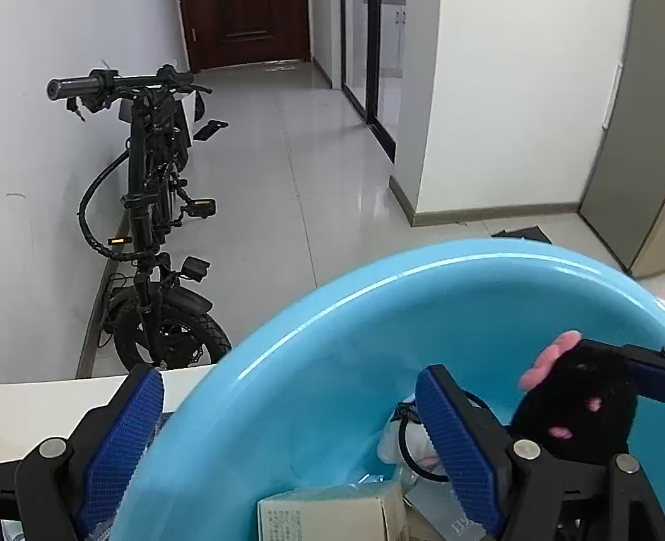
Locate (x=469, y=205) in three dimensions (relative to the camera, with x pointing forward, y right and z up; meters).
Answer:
(1.629, 0.612, 0.283)

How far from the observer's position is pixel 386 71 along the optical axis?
85.03 inches

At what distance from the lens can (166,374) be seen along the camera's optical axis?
293 mm

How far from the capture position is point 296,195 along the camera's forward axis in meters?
1.784

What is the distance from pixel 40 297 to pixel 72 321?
0.631 ft

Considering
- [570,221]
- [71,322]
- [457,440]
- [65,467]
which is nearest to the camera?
[65,467]

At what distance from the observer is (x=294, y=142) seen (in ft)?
7.131

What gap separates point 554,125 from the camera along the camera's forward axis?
137.4 centimetres

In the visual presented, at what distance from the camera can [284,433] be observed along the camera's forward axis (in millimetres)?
150

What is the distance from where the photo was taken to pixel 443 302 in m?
0.160

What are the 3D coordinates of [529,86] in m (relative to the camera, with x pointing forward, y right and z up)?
(1.237, 0.781, 0.694)

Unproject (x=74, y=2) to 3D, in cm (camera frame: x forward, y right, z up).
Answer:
(95.2, -93.8, 102.4)

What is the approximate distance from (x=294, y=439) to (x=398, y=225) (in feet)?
5.029

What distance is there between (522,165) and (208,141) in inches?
69.53

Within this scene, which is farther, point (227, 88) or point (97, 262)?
point (227, 88)

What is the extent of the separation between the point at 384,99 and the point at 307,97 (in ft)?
2.321

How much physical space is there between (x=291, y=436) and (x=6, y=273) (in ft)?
3.058

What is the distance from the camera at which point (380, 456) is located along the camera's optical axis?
0.661ft

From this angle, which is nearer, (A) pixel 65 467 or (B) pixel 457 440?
(A) pixel 65 467

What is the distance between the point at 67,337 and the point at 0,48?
870 millimetres

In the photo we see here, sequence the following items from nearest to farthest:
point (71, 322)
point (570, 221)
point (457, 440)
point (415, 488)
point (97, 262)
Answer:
point (457, 440) < point (415, 488) < point (71, 322) < point (97, 262) < point (570, 221)

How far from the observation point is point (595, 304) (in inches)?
6.20

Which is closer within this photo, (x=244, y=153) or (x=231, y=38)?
(x=244, y=153)
